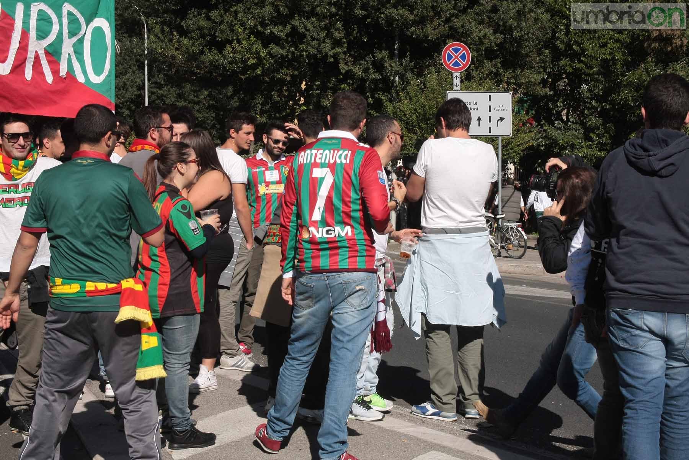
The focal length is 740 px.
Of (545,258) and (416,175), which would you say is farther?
(416,175)

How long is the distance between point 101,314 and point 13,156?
5.78 ft

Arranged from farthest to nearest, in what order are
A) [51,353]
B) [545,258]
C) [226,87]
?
1. [226,87]
2. [545,258]
3. [51,353]

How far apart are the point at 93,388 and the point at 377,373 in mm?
2277

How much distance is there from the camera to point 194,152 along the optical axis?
4359 mm

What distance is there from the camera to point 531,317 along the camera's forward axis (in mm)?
8586

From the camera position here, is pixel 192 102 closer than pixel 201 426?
No

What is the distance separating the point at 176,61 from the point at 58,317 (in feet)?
79.4

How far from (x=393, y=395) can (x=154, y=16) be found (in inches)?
987

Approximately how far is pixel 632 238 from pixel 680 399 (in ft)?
2.28

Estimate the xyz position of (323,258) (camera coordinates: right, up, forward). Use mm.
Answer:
(-109, -147, 3873)

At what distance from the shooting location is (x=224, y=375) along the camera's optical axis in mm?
5824

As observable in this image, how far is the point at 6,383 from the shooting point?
18.9 ft

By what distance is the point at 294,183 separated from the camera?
3.99 metres

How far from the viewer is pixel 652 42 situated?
20.9 metres

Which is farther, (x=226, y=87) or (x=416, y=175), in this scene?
(x=226, y=87)

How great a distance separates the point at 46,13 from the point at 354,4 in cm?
1912

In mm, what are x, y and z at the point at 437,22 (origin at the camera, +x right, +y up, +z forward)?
(2959, 6569, 23547)

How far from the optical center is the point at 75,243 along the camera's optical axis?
3.45 meters

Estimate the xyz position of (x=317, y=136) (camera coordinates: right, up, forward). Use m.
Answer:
(-0.19, 0.65, 5.19)

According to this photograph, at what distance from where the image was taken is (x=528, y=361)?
21.6ft

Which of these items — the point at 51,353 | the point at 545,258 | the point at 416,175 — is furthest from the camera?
the point at 416,175

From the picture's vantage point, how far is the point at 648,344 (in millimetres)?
3037
